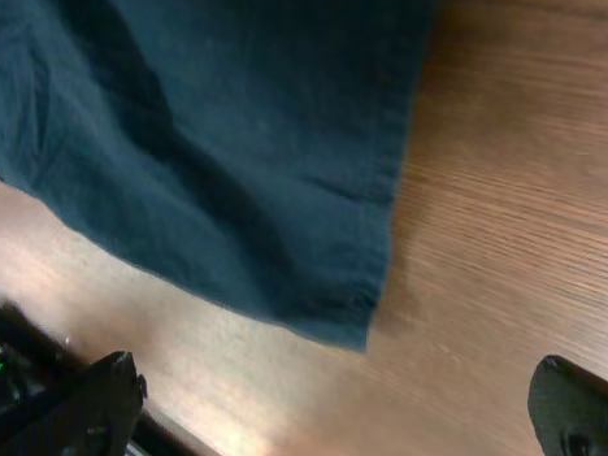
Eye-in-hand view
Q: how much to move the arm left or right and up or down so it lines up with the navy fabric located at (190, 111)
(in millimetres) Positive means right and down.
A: [-71, -35]
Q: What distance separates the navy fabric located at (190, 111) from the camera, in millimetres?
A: 203
